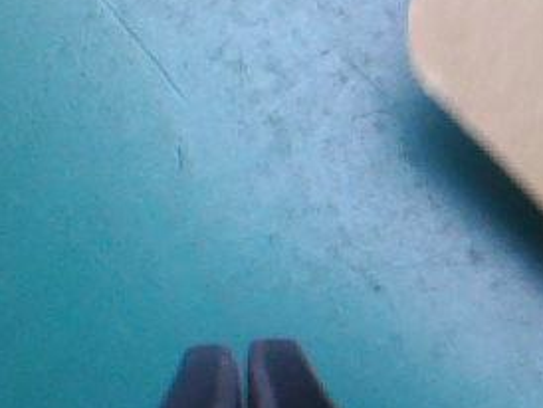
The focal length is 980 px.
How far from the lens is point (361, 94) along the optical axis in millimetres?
259

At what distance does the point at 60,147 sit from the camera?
0.868 ft

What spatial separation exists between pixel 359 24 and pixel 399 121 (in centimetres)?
2.9

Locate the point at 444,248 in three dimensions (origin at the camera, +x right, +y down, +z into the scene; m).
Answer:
(0.044, 0.011, 0.252)

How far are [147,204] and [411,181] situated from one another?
0.070 meters

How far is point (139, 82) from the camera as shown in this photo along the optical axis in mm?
265

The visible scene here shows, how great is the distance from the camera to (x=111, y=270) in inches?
10.20

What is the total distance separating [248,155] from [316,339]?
5.1 centimetres

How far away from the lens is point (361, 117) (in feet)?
0.847

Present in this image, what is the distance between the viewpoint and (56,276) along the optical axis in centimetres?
26.0

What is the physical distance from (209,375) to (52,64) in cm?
17.9

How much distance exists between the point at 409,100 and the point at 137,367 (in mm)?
100

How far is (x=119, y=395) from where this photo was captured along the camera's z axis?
0.255 m

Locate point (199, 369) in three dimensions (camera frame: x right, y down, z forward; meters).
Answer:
(-0.008, 0.018, 0.109)

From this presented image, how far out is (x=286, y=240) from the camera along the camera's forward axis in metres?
0.256

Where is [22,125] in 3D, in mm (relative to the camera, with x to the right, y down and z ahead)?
(-68, -22, 266)

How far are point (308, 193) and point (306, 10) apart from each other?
0.050 meters

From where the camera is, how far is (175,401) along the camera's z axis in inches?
3.98
